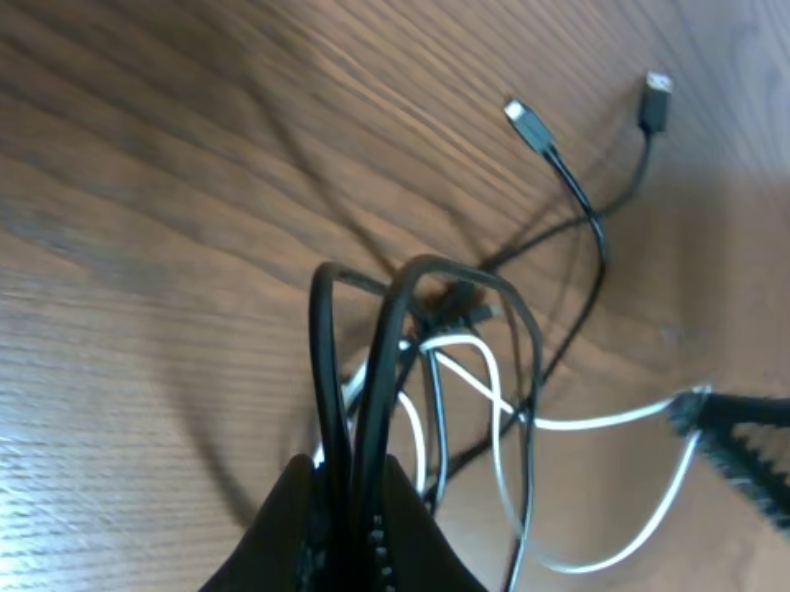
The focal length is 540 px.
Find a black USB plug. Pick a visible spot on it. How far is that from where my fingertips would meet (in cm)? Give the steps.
Where the fingertips would meet: pixel (340, 485), depth: about 9.5 cm
Black USB plug: pixel (659, 81), depth: about 32.2 cm
Forward = object depth - fingertip depth = 32.2 - 9.5 = 22.7 cm
Right of the fingertips: about 19.1 cm
Down from the fingertips: about -16.4 cm
Distance = sqrt(forward^2 + right^2 + down^2) = sqrt(22.7^2 + 19.1^2 + (-16.4)^2) = 33.9 cm
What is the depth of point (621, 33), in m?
0.288
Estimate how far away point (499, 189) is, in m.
0.251
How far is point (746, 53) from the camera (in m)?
0.397
